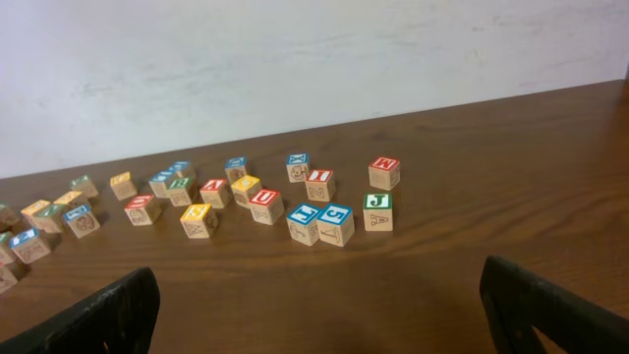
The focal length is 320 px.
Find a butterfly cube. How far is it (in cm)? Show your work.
Pixel: (302, 216)
Edge pixels: (302, 242), (304, 203)
Apparent span = √((304 − 302)² + (242 − 203)²) = 39 px
True span ≈ 4.2 cm
Depth = focal length × true span / apparent span = 320 × 4.2 / 39 = 34.5 cm
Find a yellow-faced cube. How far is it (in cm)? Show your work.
Pixel: (200, 221)
Edge pixels: (181, 222), (217, 219)
Apparent span = √((217 − 181)² + (222 − 219)²) = 36 px
True span ≈ 4.2 cm
Depth = focal length × true span / apparent span = 320 × 4.2 / 36 = 37.3 cm
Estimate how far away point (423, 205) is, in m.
0.374
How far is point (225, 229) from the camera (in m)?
0.397
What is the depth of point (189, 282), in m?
0.332
